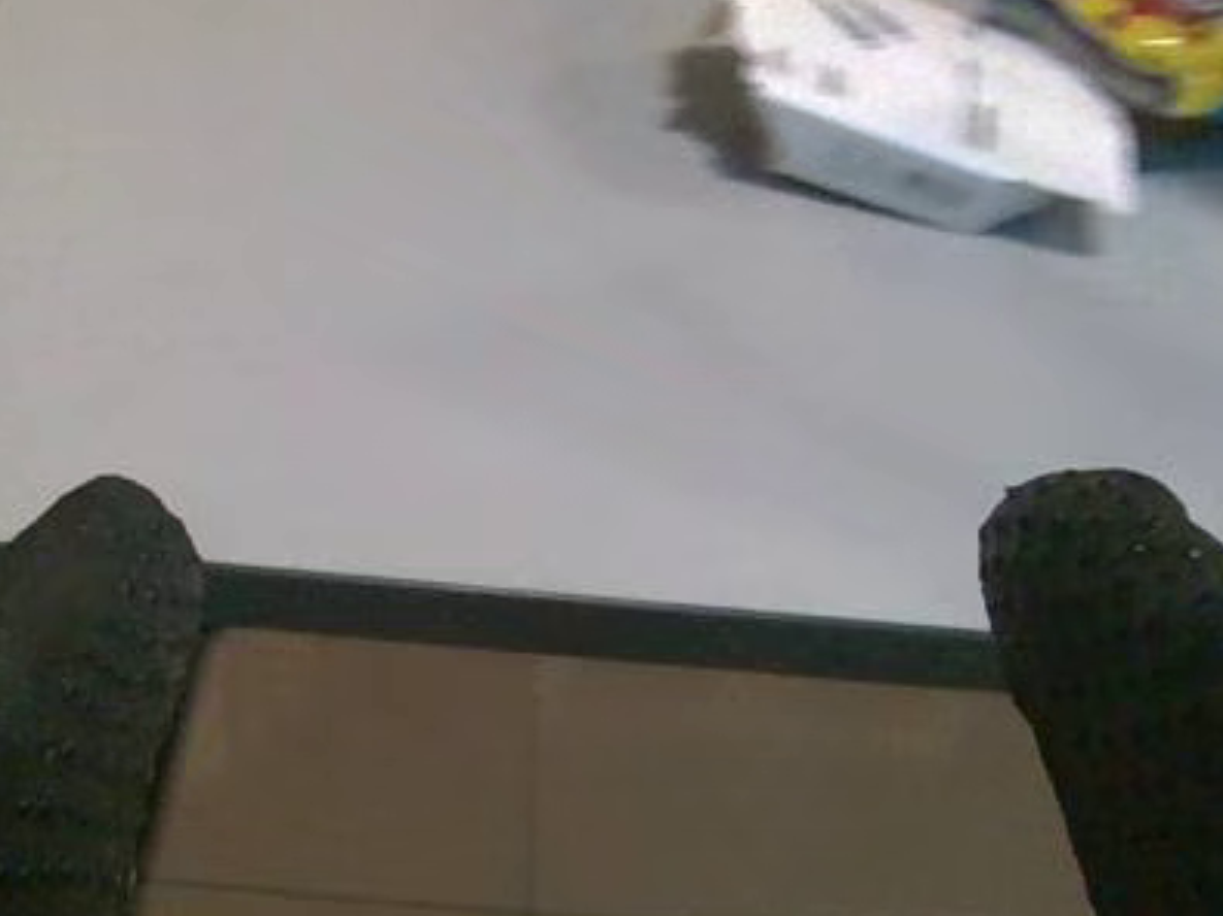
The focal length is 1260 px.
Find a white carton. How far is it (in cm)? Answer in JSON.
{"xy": [905, 106], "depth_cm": 32.5}
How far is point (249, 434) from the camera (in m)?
0.249
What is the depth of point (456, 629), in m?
0.224
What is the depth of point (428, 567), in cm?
22.3
